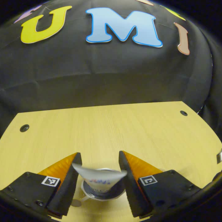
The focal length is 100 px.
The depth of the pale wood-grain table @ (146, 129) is 16.3 in.
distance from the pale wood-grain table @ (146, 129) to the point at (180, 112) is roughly 14.0 in
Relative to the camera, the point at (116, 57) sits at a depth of 17.5 in.
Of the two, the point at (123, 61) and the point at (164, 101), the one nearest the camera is the point at (123, 61).
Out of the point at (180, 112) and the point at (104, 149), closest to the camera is the point at (104, 149).
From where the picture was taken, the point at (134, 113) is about 20.5 in away.
